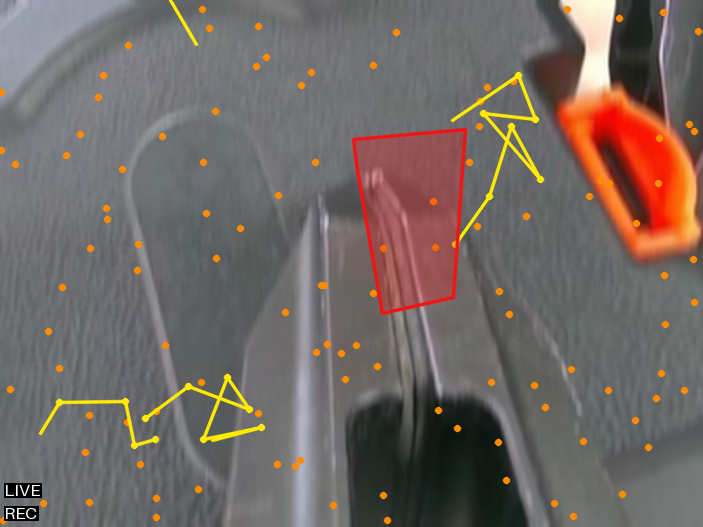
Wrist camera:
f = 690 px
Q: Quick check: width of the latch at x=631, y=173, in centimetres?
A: 1.4 cm
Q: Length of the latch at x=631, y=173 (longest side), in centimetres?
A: 2.8 cm
